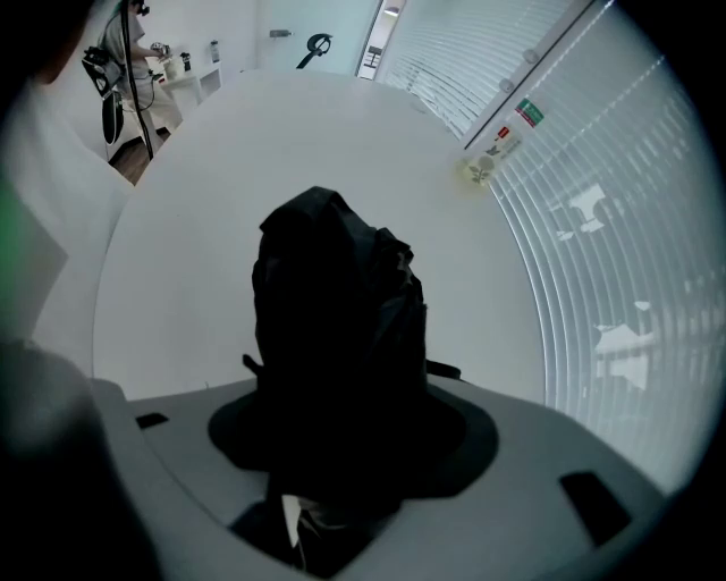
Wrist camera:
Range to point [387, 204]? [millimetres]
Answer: 203 mm.
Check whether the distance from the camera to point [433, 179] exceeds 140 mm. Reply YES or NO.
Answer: YES.
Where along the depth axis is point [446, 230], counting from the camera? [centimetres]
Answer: 21.7 cm.
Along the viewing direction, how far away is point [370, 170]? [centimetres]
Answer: 21.2 cm.
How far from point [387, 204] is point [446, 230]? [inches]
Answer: 3.5 in.
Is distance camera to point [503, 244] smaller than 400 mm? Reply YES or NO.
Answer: YES.
